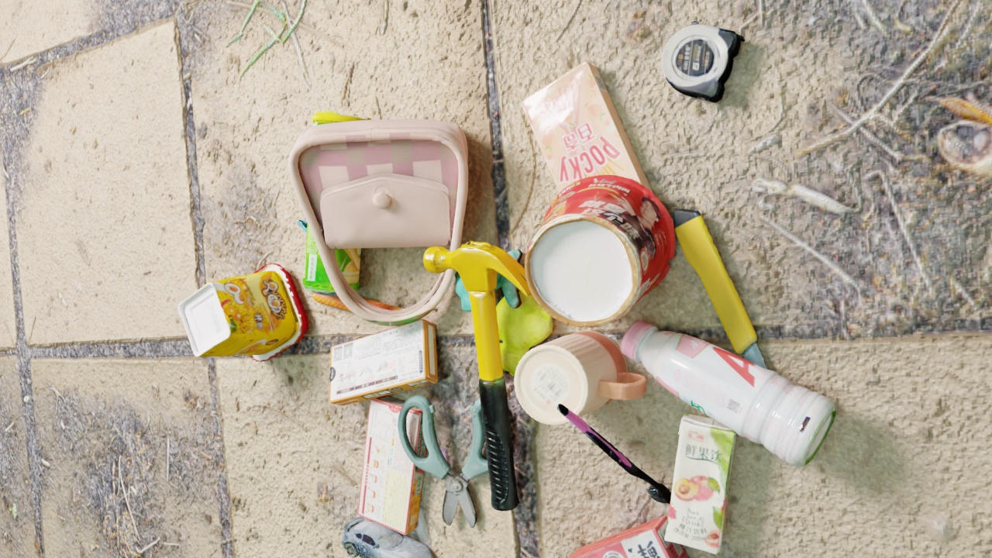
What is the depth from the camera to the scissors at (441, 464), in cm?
83.4
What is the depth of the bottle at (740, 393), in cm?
66.5
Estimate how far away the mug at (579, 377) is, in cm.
71.1
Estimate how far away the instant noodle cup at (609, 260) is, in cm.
68.0
